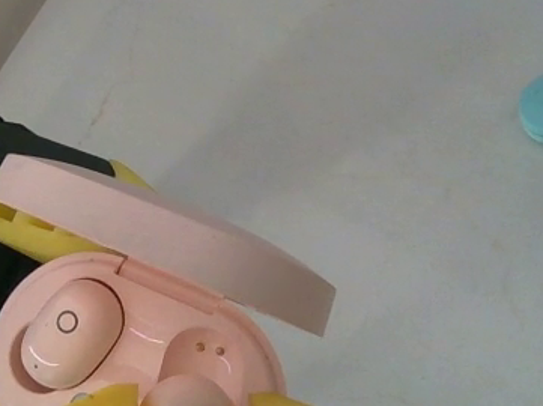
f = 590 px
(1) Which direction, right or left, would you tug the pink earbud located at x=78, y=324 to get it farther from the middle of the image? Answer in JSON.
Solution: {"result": "left"}
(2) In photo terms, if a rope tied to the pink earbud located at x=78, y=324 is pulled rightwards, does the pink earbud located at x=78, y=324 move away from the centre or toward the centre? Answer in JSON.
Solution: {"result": "toward the centre"}
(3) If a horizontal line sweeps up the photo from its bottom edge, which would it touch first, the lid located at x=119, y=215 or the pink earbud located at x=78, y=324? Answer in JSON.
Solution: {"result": "the pink earbud"}
